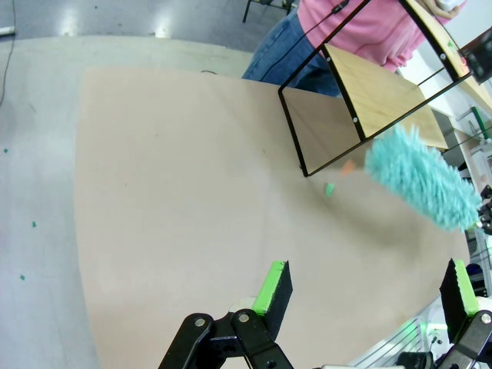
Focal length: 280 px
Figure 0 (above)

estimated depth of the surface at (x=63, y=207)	90 cm
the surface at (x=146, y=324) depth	33 cm
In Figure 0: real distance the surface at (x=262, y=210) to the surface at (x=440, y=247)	63 cm
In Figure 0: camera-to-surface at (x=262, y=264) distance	46 cm
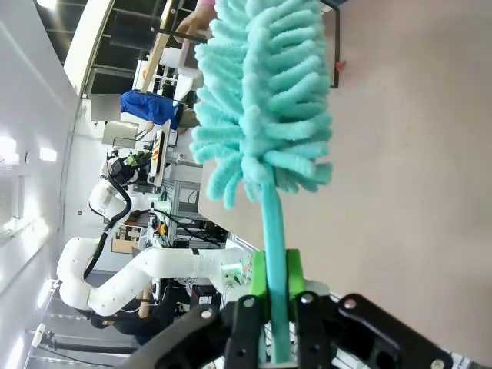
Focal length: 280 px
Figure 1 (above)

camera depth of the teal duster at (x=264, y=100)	12 cm
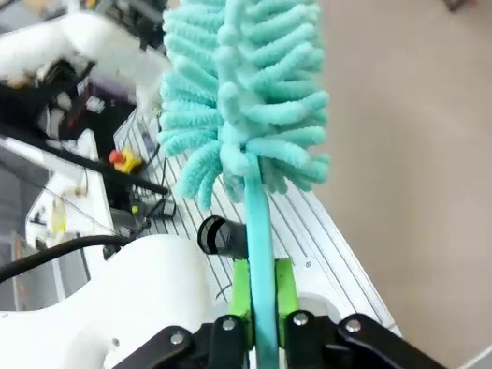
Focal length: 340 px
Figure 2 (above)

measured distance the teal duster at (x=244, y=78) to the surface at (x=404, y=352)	11 cm
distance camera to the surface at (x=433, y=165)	41 cm
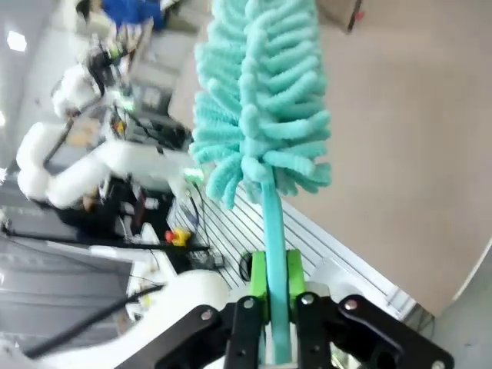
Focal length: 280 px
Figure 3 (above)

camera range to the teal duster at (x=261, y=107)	12 cm
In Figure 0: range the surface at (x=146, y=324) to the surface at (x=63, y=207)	82 cm
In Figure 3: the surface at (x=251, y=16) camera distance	13 cm
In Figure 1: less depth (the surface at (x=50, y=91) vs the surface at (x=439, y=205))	The surface at (x=439, y=205)
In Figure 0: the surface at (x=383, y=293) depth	56 cm
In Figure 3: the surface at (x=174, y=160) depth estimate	102 cm
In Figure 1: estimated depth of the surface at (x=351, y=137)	47 cm
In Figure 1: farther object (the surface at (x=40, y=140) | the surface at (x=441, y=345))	The surface at (x=40, y=140)
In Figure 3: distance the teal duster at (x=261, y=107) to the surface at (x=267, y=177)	3 cm
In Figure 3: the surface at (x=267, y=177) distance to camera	13 cm
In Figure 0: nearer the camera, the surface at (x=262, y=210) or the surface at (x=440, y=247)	The surface at (x=262, y=210)
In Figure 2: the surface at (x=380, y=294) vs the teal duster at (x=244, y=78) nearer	The teal duster at (x=244, y=78)
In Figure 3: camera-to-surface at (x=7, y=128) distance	386 cm
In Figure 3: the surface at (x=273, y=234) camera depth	13 cm
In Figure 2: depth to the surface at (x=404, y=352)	8 cm
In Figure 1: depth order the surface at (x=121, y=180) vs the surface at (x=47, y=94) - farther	The surface at (x=47, y=94)
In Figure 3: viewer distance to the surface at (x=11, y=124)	396 cm
